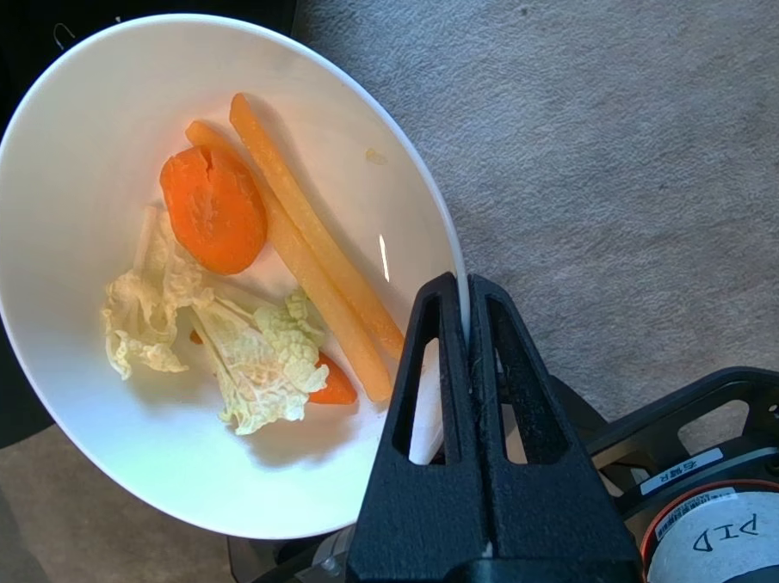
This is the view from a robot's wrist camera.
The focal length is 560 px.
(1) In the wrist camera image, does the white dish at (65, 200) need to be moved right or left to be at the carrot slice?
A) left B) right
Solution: B) right
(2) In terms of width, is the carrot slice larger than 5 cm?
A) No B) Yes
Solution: A) No
